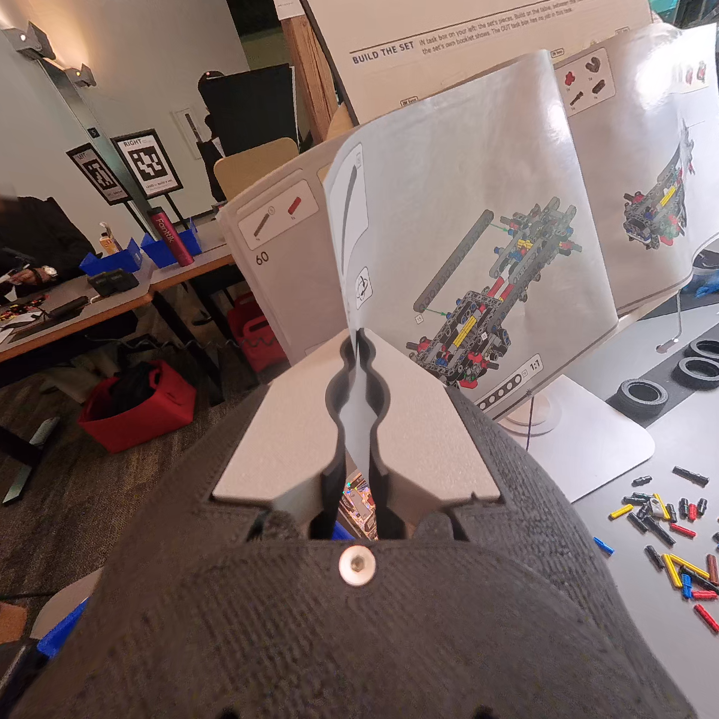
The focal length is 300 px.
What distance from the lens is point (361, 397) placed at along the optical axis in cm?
16.3

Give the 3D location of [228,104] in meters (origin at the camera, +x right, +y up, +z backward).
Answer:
(-0.495, 0.964, -1.141)

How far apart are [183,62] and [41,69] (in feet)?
4.686

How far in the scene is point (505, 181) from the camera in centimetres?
18.1

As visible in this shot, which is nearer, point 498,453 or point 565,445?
point 498,453

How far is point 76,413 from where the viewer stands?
1.946m

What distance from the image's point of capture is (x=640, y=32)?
216 millimetres

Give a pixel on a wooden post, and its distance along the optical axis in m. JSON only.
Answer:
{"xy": [307, 73], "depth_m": 1.784}

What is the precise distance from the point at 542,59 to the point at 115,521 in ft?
5.855

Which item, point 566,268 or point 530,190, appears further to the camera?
point 566,268

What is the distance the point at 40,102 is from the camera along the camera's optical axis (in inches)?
121.77

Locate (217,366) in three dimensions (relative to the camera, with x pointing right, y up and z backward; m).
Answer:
(-0.930, -0.045, -1.968)

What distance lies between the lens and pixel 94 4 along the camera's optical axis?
3243 mm

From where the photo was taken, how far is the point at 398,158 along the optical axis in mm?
148

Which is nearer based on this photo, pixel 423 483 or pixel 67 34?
pixel 423 483

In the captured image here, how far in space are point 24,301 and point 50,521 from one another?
41.96 inches

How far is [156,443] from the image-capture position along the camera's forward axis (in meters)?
1.559

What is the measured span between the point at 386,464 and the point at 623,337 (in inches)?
21.59
